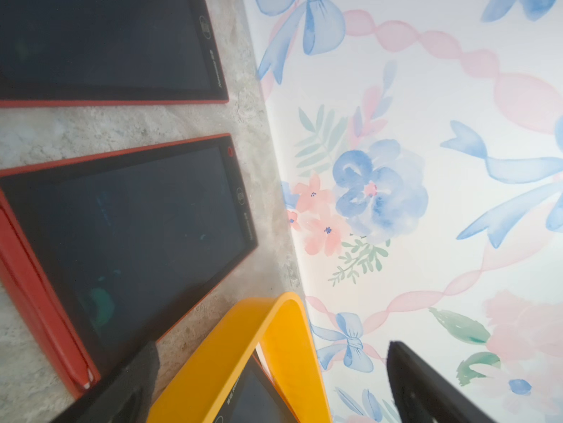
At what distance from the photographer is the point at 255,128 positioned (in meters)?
0.346

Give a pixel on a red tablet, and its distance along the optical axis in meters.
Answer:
[128,234], 0.178 meters

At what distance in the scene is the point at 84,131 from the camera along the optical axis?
16.0 cm

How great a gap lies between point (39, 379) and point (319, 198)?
1.214 feet

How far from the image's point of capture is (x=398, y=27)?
0.306 metres

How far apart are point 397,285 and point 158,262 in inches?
15.00

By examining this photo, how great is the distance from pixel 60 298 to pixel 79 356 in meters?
0.038

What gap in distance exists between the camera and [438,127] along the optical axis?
1.057 feet

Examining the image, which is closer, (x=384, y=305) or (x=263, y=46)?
(x=263, y=46)

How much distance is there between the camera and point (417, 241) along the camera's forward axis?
1.248 feet

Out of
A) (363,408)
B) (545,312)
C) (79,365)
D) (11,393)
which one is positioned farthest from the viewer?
(363,408)

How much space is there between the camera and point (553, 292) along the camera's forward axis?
33.3 centimetres

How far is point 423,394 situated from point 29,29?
9.89 inches

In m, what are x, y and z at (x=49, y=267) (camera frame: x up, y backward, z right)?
(-0.031, -0.136, -0.138)

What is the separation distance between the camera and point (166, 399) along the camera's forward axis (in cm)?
17.5

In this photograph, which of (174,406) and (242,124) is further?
(242,124)

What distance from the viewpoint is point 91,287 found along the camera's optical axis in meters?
0.155

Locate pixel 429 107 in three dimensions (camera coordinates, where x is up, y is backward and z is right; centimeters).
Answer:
(12.6, -31.9, 19.1)
